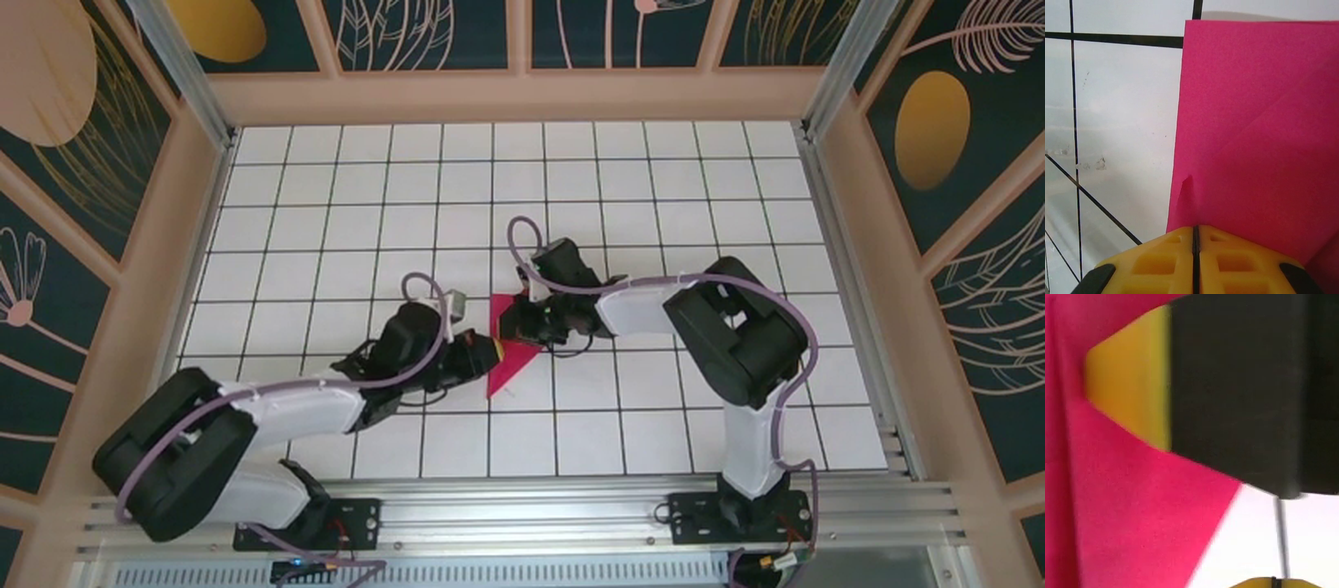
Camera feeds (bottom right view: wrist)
Estimate the distance between the camera and the paper located at column 1140, row 505. Give it in meters. Round it.
0.15 m
How far from the camera would you say point column 1169, row 361 is? Give it in meters. Round it.
0.11 m
Is point column 1332, row 396 in front of point column 1276, row 586, as seen from the camera? True or false?
False
From the camera, how far is point column 1279, row 350? Give it in meters. Round it.
0.10 m
Looking at this photo, what's the depth of point column 1248, row 461? Give it in meters. Round it.
0.11 m
Pick the farther one: point column 1242, row 568 or point column 1126, row 537.
Point column 1242, row 568
